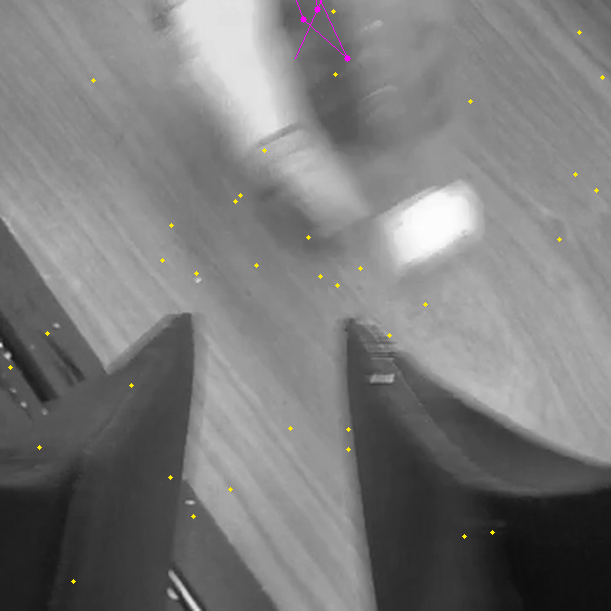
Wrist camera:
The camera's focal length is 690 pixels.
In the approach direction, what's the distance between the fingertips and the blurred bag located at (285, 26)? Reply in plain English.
Something like 9.6cm.
